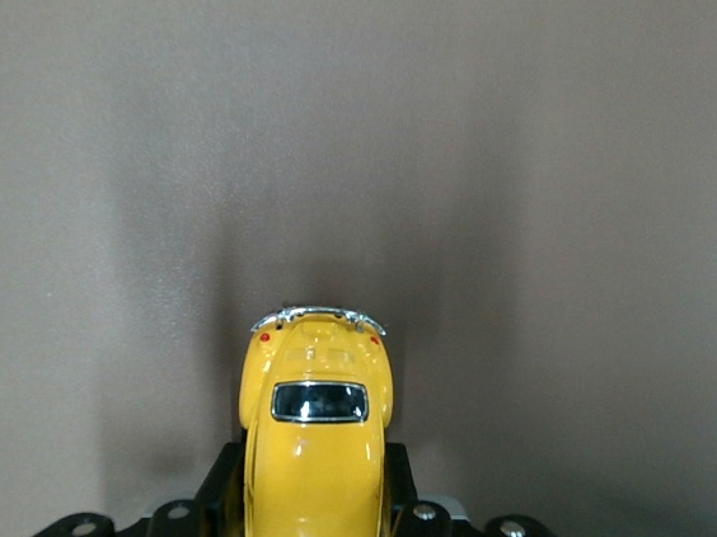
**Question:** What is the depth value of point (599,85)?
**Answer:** 6.4 inches.

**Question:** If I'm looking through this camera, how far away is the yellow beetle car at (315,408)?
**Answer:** Maybe 5.2 inches.

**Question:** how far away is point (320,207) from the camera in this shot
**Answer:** Estimated at 5.9 inches.

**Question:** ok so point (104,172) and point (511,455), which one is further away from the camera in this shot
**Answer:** It would be point (511,455).

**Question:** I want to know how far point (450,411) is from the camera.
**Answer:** Point (450,411) sits about 6.3 inches away.

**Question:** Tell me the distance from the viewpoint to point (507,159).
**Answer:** The depth is 6.3 inches.

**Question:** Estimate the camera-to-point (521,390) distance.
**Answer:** I'd say 6.5 inches.

